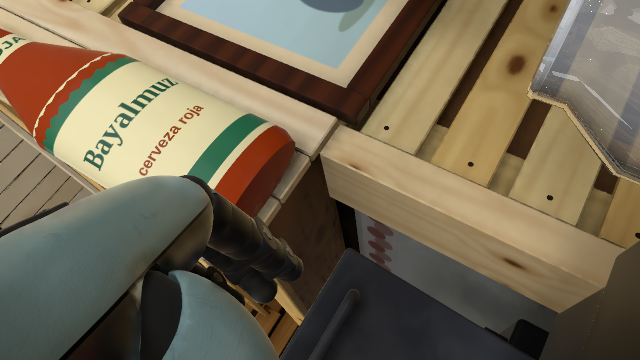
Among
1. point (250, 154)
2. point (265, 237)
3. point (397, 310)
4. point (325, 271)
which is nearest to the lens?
point (265, 237)

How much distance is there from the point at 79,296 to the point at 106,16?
38.01 inches

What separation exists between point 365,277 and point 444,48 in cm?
52.8

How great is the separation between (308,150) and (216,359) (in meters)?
0.555

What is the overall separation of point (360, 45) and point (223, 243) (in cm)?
63.1

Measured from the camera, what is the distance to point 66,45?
801mm

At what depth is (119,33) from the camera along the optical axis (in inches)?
31.46

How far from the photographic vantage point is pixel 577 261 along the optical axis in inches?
20.92

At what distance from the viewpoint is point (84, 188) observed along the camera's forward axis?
1.709 meters

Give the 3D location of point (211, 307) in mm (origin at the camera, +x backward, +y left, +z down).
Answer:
(-87, 21, 25)

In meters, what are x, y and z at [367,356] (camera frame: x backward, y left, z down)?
(-0.283, -0.030, 0.112)

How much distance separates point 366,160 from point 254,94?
0.208m

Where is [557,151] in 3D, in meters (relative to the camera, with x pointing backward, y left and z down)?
(-0.608, -0.324, -0.039)

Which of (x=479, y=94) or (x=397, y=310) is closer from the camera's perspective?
(x=397, y=310)

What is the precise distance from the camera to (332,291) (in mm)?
298

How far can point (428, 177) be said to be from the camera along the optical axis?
607 millimetres

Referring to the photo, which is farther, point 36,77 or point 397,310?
point 36,77

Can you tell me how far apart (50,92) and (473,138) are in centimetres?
61.5

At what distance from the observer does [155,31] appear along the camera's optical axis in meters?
0.780

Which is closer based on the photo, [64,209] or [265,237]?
[64,209]

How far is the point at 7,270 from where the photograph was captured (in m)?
0.065

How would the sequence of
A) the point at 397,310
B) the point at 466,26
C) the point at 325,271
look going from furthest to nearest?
the point at 325,271, the point at 466,26, the point at 397,310

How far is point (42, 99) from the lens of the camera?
2.125ft
